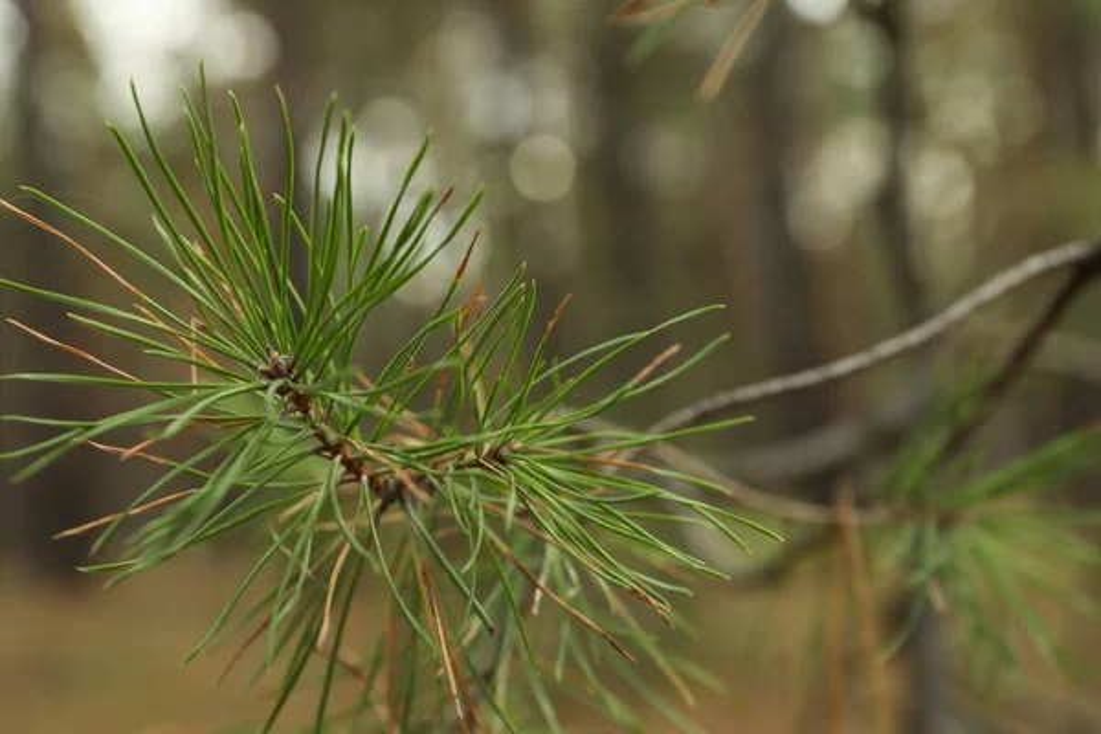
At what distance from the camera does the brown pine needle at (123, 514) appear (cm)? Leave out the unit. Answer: 25.1
